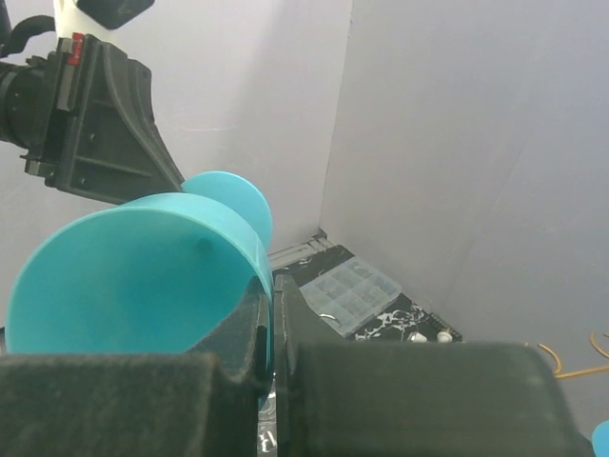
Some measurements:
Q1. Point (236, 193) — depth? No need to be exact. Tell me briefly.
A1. Looks like 27 centimetres.

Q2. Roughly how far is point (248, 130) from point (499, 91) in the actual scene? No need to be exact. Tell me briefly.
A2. 45 centimetres or so.

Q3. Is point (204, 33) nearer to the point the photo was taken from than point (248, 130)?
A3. Yes

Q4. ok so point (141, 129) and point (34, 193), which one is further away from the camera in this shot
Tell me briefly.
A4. My answer is point (34, 193).

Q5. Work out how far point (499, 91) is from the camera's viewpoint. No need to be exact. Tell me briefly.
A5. Roughly 67 centimetres from the viewpoint.

